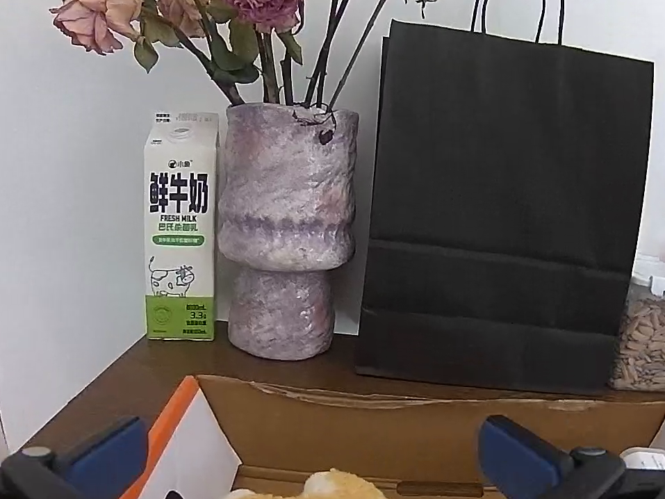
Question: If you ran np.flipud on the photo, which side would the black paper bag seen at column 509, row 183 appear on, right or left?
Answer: right

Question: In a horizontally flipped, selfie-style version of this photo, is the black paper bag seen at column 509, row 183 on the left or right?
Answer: left

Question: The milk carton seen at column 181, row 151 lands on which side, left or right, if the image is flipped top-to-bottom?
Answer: left

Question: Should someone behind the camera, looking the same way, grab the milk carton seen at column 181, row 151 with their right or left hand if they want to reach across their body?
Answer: right

